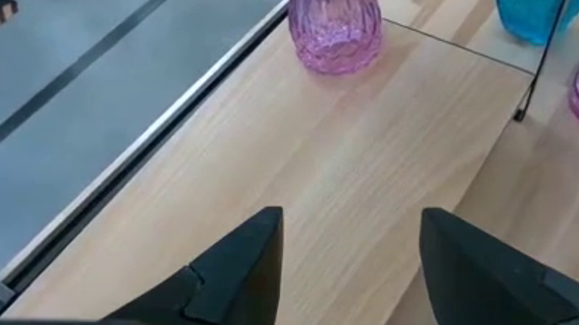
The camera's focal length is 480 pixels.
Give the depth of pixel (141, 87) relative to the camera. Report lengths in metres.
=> 1.67 m
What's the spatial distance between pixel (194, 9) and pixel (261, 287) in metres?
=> 1.90 m
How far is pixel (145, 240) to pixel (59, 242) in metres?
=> 0.09 m
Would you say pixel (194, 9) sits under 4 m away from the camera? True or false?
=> true
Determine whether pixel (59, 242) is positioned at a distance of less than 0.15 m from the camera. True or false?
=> false
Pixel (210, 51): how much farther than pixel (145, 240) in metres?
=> 1.39 m
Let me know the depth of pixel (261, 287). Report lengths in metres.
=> 0.08 m
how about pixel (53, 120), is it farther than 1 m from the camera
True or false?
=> true
